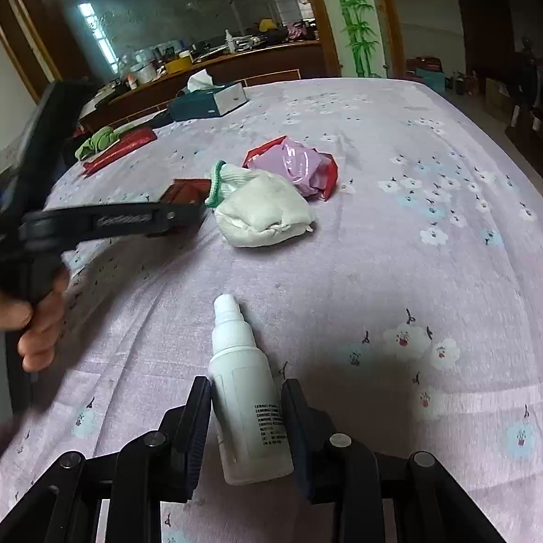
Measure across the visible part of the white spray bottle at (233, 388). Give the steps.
True size ≈ 2.4 cm
Edge pixels: (212, 393), (272, 381)
Size in the image = √((272 - 212)² + (393 - 381)²) = 61 px
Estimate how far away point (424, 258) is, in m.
0.156
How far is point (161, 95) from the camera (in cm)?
88.8
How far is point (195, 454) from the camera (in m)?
0.081
